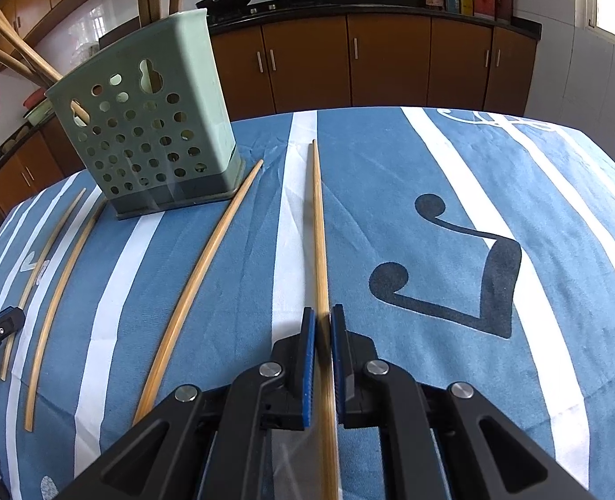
Estimate the distance from the camera to the spot at pixel <344, 65>.
a: 57.8 centimetres
b: 31.4 centimetres
c: 106.2 centimetres
=> c
What depth does the camera see the green holder near <146, 136> at?
a: 59.2 centimetres
b: 30.5 centimetres
c: 15.7 centimetres
d: 114.9 centimetres
=> c
Range to the spot at pixel <409, 158>?
a: 44.1 centimetres
b: 21.6 centimetres
=> b
More than 10 centimetres between the camera and the spot at pixel <119, 295>?
a: No
b: Yes
=> b
I need to know: is the spot at pixel <516, 111> nearer the camera than the spot at pixel <158, 278> is?
a: No
b: Yes
=> a
How far apart are the green holder near <146, 136> and the spot at pixel <119, 295> in real space, point to point?
a: 11.2 centimetres
b: 5.5 centimetres
=> a
Seen from the camera, which is farther off, the spot at pixel <348, 83> or the spot at pixel <317, 460>?
a: the spot at pixel <348, 83>
b: the spot at pixel <317, 460>
=> a
Work out how far the spot at pixel <516, 111> is from the spot at pixel <317, 460>.
a: 43.9 centimetres
b: 194.2 centimetres
c: 92.3 centimetres
d: 408.5 centimetres
=> b
